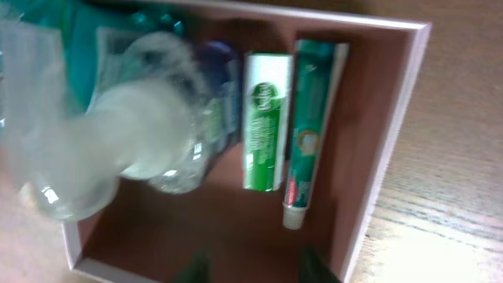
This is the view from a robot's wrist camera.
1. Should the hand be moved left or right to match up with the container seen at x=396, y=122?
right
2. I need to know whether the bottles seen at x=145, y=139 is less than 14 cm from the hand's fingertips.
yes
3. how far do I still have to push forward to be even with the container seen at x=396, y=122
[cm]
around 4.7 cm
